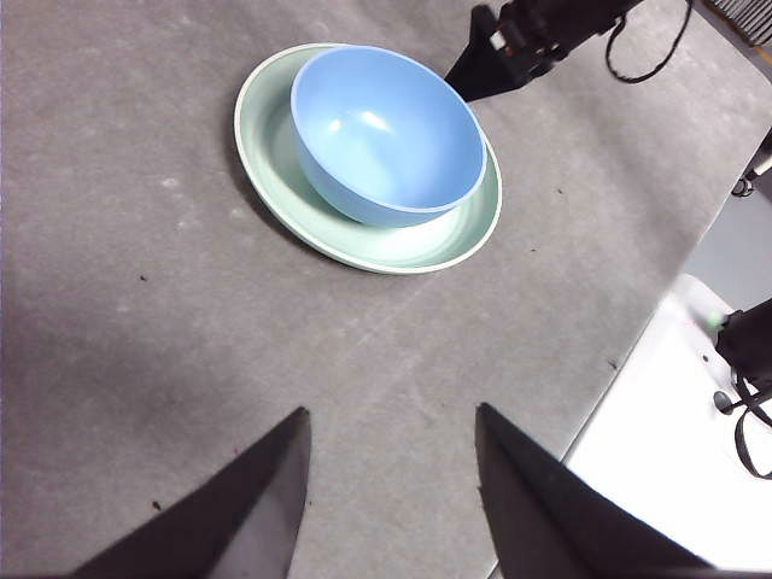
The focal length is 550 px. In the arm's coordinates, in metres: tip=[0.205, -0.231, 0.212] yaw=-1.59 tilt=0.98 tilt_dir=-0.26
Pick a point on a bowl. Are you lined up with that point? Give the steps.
Bowl: at (386, 133)
Spot straight below the gripper: (273, 549)
Error right in the picture ≈ 0.050 m
Error up in the picture ≈ 0.295 m
Picture right, in the arm's axes = (cos(yaw), sin(yaw)) = (cos(-1.59), sin(-1.59)) = (-0.019, -1.000)
Picture up, in the arm's axes = (-sin(yaw), cos(yaw)) = (1.000, -0.019)
Move = error right × picture right + error up × picture up = 0.050 × (-0.019, -1.000) + 0.295 × (1.000, -0.019) = (0.294, -0.056) m
Target = tip + move = (0.205, -0.231) + (0.294, -0.056) = (0.499, -0.287) m
Length of the move = √(0.294² + (-0.056)²) = 0.299 m
Lined up (within 0.02 m)? 0.299 ≥ 0.02, so no
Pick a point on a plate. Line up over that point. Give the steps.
Plate: at (259, 157)
Spot straight below the gripper: (273, 549)
Error right in the picture ≈ -0.040 m
Error up in the picture ≈ 0.229 m
Picture right, in the arm's axes = (cos(yaw), sin(yaw)) = (cos(-1.59), sin(-1.59)) = (-0.019, -1.000)
Picture up, in the arm's axes = (-sin(yaw), cos(yaw)) = (1.000, -0.019)
Move = error right × picture right + error up × picture up = -0.040 × (-0.019, -1.000) + 0.229 × (1.000, -0.019) = (0.230, 0.036) m
Target = tip + move = (0.205, -0.231) + (0.230, 0.036) = (0.435, -0.195) m
Length of the move = √(0.230² + 0.036²) = 0.233 m
Lined up before moving (within 0.02 m)? 0.233 ≥ 0.02, so no
